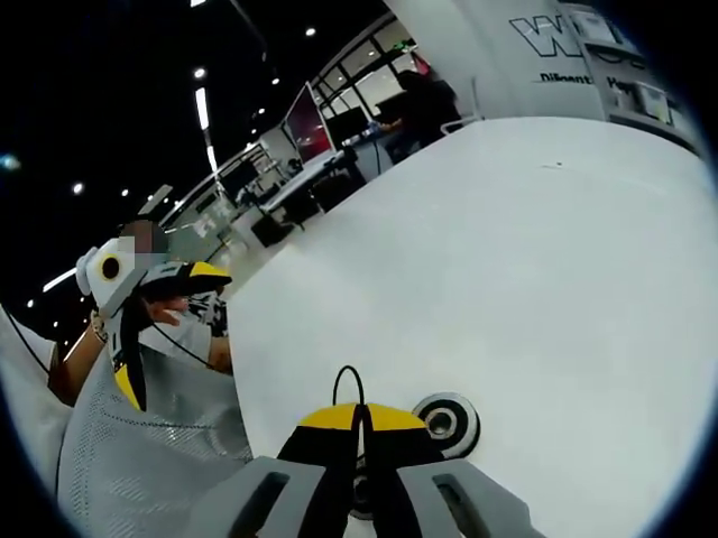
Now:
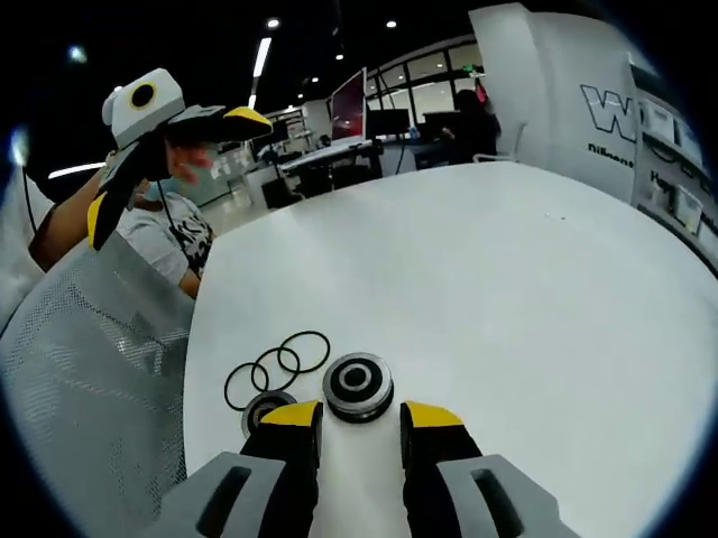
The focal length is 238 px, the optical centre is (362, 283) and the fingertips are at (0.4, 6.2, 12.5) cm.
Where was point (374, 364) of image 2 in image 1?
[454, 404]
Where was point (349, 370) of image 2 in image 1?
[433, 416]
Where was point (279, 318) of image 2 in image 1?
[320, 359]
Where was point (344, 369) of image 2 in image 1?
[428, 415]
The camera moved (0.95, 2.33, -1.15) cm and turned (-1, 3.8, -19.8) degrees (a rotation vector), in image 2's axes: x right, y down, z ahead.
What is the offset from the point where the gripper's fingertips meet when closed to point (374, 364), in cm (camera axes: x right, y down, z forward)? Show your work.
Match in image 1: (454, 404)
Lens distortion: too large to triangulate
Depth ≈ 13.6 cm
Right of the camera ≈ 0.7 cm
Down from the camera ≈ 4.9 cm
Offset = (right, down, depth) - fingertips = (0.7, 4.9, 13.6) - (0.4, 6.2, 12.5) = (0.3, -1.3, 1.1) cm
Between the fingers? maybe
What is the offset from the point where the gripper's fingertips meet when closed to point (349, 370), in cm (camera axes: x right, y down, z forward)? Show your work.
Match in image 1: (433, 416)
Lens distortion: too large to triangulate
Depth ≈ 13.7 cm
Right of the camera ≈ -0.8 cm
Down from the camera ≈ 5.3 cm
Offset = (right, down, depth) - fingertips = (-0.8, 5.3, 13.7) - (0.4, 6.2, 12.5) = (-1.2, -0.9, 1.2) cm
Between the fingers? maybe
